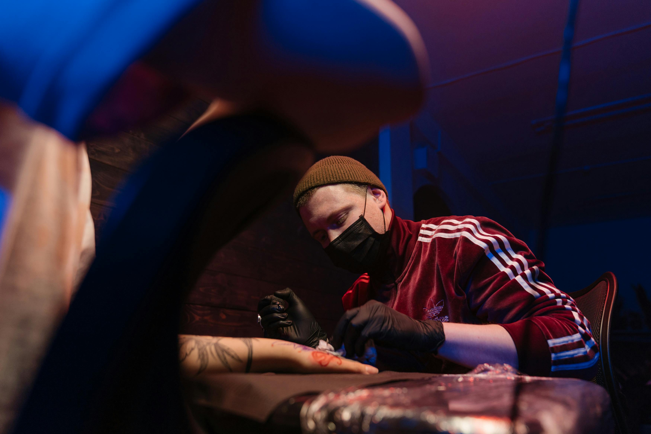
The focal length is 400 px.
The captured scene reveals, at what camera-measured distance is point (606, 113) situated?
11.8 ft

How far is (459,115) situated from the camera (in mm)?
3658

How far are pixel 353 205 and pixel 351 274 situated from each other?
3.98 feet

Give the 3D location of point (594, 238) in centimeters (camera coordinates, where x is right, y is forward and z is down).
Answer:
(424, 629, 33)

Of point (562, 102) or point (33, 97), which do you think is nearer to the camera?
point (562, 102)

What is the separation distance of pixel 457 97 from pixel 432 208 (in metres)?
1.04

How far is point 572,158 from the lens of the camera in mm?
4543

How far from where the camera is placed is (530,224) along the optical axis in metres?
6.93

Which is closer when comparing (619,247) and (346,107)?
(346,107)

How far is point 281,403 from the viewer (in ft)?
1.19

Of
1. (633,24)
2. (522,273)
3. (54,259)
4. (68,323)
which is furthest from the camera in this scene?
(633,24)

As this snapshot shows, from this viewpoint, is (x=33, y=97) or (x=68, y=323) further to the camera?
(x=33, y=97)

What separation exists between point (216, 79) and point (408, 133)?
8.68 feet

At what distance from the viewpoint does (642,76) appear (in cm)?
313

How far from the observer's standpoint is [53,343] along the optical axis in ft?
1.39

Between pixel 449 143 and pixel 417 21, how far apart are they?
160 centimetres

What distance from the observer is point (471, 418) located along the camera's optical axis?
288 mm

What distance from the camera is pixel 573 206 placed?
5.85 meters

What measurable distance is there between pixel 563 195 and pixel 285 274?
502 cm

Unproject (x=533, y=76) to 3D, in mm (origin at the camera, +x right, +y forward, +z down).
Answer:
(1631, 3121, -1097)

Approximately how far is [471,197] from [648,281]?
9.76ft

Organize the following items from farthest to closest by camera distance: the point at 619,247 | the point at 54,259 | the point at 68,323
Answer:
the point at 619,247 > the point at 54,259 > the point at 68,323

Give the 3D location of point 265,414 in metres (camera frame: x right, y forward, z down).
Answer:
(-0.05, 0.36, 0.18)
